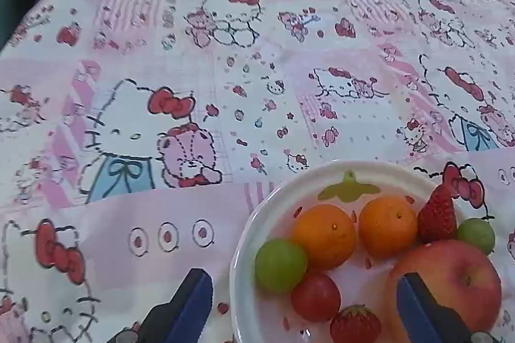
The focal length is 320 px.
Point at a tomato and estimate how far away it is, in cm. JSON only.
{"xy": [316, 296], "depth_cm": 18.6}
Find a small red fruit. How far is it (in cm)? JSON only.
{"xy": [353, 331], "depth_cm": 18.0}
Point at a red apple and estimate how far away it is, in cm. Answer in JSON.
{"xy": [461, 280], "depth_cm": 16.2}
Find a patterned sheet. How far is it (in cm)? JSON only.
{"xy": [174, 82], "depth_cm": 26.1}
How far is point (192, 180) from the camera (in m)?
0.208
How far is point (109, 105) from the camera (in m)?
0.233
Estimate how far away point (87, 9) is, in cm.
25.3
